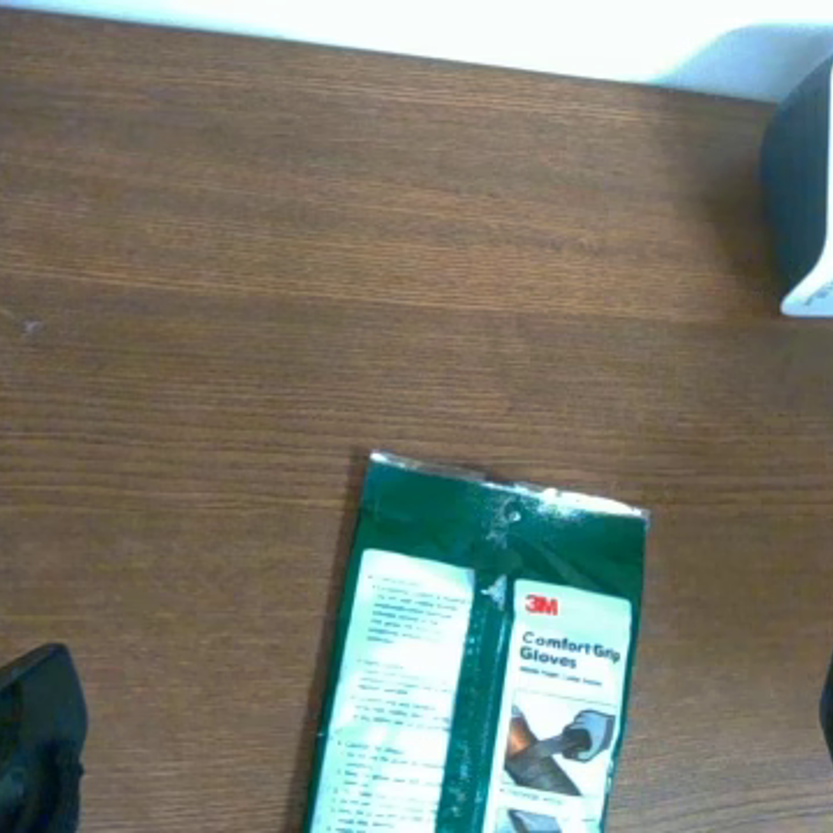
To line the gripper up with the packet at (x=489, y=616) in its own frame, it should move 0.6 in right and 6.2 in down.
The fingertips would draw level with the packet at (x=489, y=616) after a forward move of 7.7 in.
